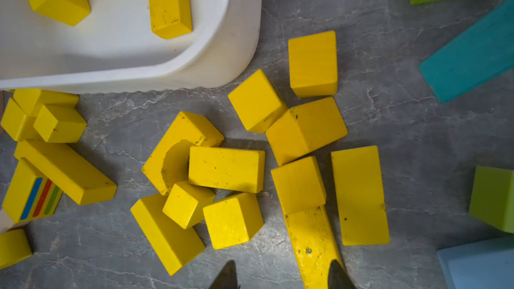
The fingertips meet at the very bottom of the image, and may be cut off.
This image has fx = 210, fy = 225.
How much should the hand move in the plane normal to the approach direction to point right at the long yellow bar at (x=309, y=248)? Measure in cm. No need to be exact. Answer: right 2, down 3
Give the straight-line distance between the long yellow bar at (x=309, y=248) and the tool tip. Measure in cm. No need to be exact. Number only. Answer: 6
